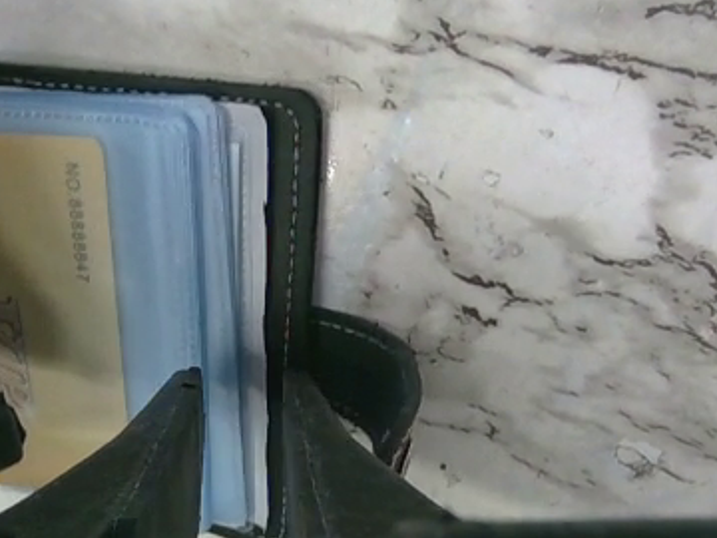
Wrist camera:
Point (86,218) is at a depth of 14.7 centimetres.
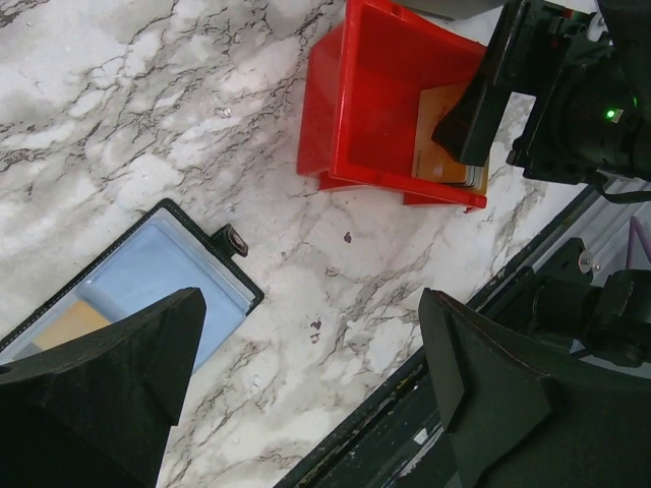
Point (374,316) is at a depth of 36.8 centimetres.
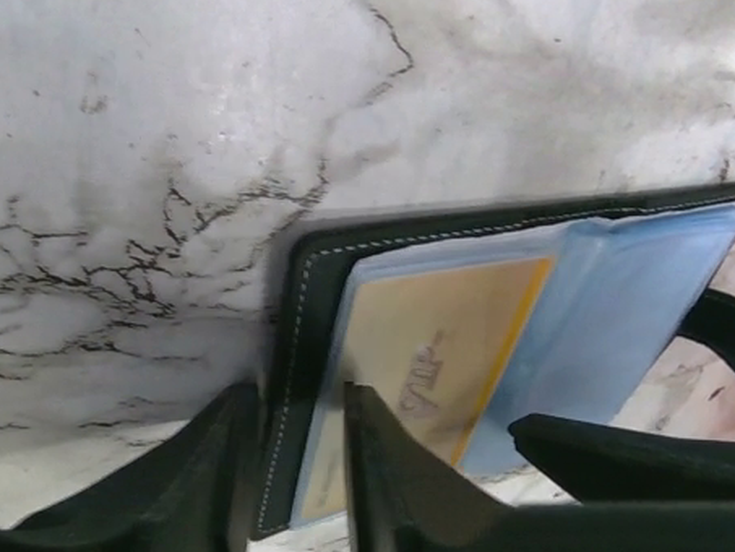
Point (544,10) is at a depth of 12.4 centimetres.
